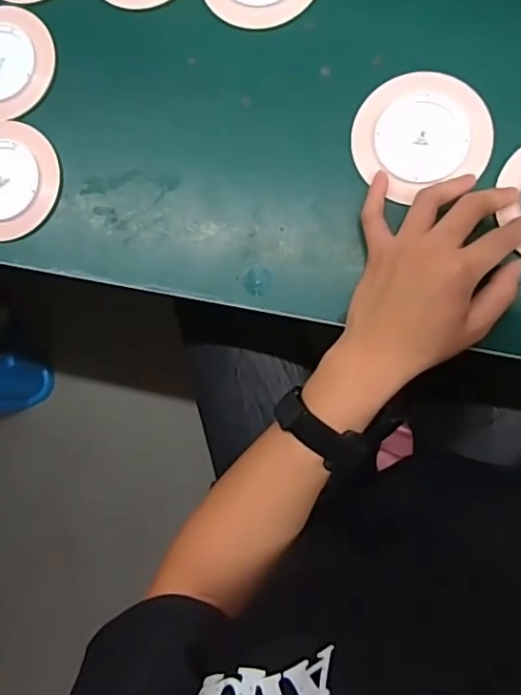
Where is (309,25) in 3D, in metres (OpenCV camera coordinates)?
(0.037, -0.261, 0.434)

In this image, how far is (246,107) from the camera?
0.44 m

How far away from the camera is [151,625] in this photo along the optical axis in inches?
15.05

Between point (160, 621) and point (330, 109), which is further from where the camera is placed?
point (330, 109)

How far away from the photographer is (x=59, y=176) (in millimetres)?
452

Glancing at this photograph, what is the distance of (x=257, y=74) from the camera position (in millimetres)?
439

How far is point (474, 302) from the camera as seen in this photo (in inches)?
15.33

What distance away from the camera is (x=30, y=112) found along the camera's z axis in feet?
1.49

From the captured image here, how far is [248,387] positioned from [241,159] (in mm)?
238

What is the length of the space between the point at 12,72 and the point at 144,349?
4.167 feet

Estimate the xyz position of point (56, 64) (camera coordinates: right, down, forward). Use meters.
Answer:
(-0.178, -0.246, 0.453)

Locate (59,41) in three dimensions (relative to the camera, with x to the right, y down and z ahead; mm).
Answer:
(-175, -264, 450)

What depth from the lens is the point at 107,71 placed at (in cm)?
44.6

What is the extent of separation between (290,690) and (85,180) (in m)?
0.39

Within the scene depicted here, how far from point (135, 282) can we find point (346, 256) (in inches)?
6.75

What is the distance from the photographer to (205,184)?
44.3 cm

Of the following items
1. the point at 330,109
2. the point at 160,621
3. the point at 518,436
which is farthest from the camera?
the point at 518,436

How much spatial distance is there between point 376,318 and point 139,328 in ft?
4.48

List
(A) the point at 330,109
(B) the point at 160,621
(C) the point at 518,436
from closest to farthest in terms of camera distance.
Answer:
(B) the point at 160,621 < (A) the point at 330,109 < (C) the point at 518,436

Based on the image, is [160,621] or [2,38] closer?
[160,621]

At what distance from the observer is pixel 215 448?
61.7 cm

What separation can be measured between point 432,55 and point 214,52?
0.17 m

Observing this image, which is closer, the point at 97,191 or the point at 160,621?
the point at 160,621
